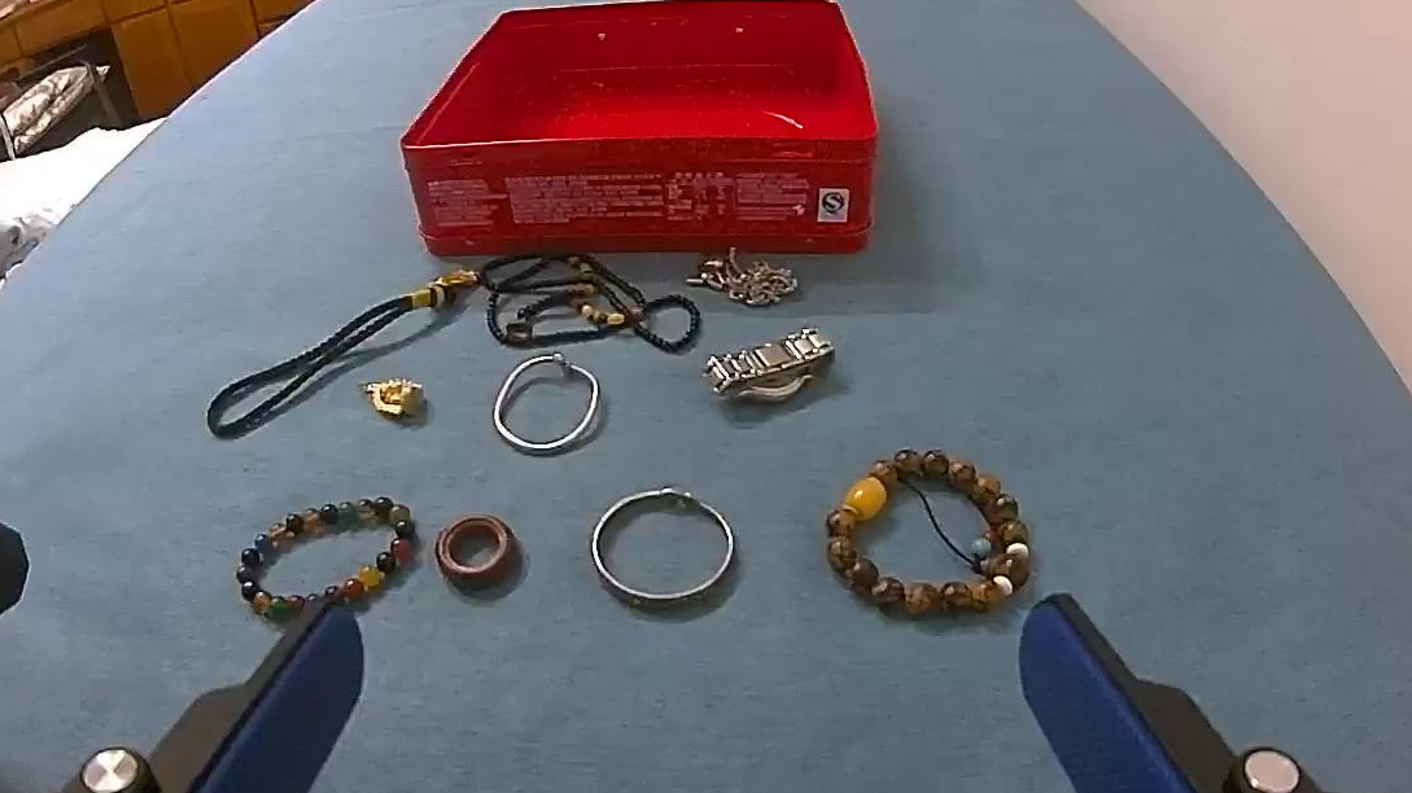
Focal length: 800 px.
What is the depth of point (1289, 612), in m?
0.239
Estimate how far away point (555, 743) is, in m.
0.227
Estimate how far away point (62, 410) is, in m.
0.343
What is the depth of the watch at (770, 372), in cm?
34.6
